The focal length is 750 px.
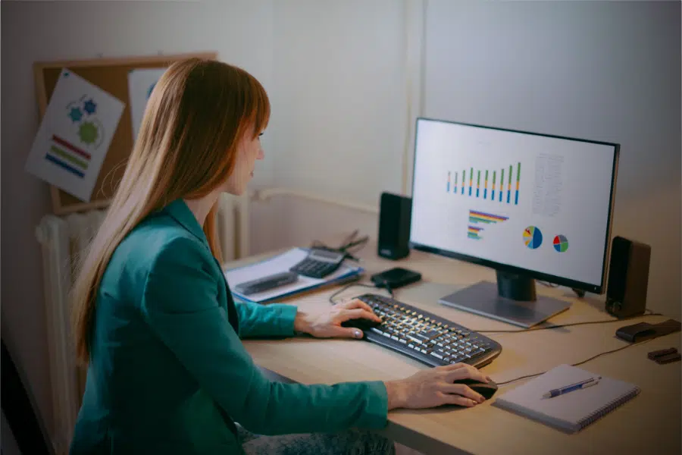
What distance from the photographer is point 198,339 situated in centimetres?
117

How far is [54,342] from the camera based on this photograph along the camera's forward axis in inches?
84.2

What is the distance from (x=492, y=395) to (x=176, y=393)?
22.0 inches

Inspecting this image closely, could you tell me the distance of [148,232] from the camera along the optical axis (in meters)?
1.24

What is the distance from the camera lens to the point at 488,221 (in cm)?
174

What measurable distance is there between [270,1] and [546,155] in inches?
52.6

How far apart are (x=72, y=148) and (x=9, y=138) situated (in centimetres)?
16

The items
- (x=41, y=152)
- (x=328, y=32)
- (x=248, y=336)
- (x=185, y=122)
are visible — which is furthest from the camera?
(x=328, y=32)

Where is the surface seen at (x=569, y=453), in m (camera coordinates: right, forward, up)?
(0.36, 1.18, -0.36)

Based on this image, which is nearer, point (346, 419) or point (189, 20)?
point (346, 419)

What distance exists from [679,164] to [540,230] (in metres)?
0.41

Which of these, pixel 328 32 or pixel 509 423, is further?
pixel 328 32

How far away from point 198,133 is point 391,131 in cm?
117

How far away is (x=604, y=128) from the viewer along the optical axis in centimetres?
188

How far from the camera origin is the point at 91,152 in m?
2.13

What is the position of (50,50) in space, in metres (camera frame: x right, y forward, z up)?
(-0.79, 2.04, 0.48)

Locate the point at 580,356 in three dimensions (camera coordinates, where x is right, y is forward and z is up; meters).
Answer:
(0.49, 1.52, -0.26)

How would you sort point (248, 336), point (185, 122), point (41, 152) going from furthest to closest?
point (41, 152) → point (248, 336) → point (185, 122)

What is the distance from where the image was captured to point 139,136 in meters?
1.29

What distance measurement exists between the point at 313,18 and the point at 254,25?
0.70 ft

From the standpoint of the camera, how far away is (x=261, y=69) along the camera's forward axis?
259 centimetres

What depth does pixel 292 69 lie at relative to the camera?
2.57 metres

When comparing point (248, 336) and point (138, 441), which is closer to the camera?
point (138, 441)
